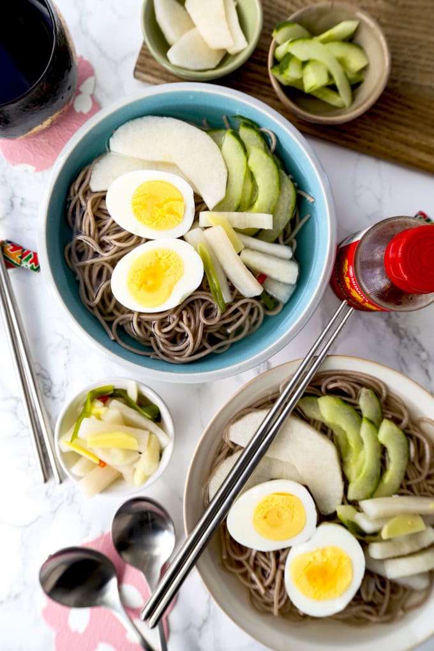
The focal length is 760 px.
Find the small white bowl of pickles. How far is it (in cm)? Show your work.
Location: (114, 437)
Edge pixels: (64, 471), (165, 403)
Apparent size = √((165 − 64)² + (471 − 403)²) = 122 px
Real size ≈ 8.1 cm
Distance from the camera = focal length × real size / apparent size = 760 × 8.1 / 122 = 50.5 cm
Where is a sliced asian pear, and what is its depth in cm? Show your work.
Location: (175, 152)
Edge pixels: (122, 124), (226, 179)
Apparent size = √((226 − 122)² + (179 − 124)²) = 118 px
Real size ≈ 7.5 cm
Distance from the camera = focal length × real size / apparent size = 760 × 7.5 / 118 = 48.3 cm
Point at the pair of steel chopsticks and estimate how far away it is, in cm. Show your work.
Location: (242, 470)
Edge pixels: (148, 621), (348, 306)
Apparent size = √((348 − 148)² + (621 − 306)²) = 373 px
Real size ≈ 23.5 cm
Distance from the camera = focal length × real size / apparent size = 760 × 23.5 / 373 = 47.9 cm
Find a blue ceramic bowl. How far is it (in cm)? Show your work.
Location: (306, 241)
Edge pixels: (69, 142), (314, 309)
Apparent size = √((314 − 69)² + (309 − 142)²) = 297 px
Real size ≈ 18.7 cm
Distance from the camera = focal length × real size / apparent size = 760 × 18.7 / 297 = 47.9 cm
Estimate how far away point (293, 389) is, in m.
0.482
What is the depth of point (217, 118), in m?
0.493
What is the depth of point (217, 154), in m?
0.482
